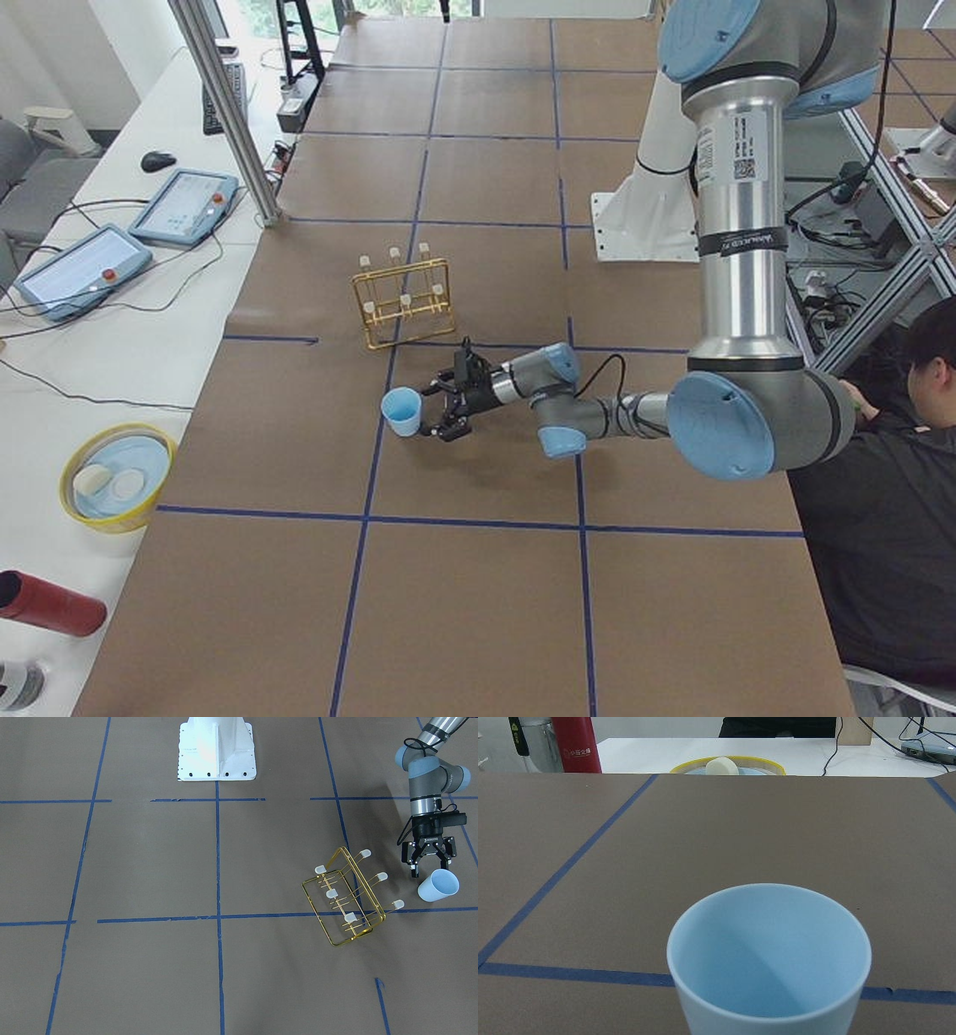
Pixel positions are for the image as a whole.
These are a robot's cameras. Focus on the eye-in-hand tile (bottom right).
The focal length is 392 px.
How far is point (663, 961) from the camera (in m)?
0.261
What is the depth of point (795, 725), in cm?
144.7
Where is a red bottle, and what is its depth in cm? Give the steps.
Location: (571, 728)
Edge pixels: (555, 732), (591, 723)
Apparent size = sqrt((591 - 555)^2 + (732 - 723)^2) = 37 px
Actual size: about 6.0 cm
Depth = focal length * actual size / apparent size = 392 * 6.0 / 37 = 63.6 cm
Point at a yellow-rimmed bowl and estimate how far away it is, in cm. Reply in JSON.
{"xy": [760, 764], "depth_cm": 79.0}
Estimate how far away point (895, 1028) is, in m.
0.214
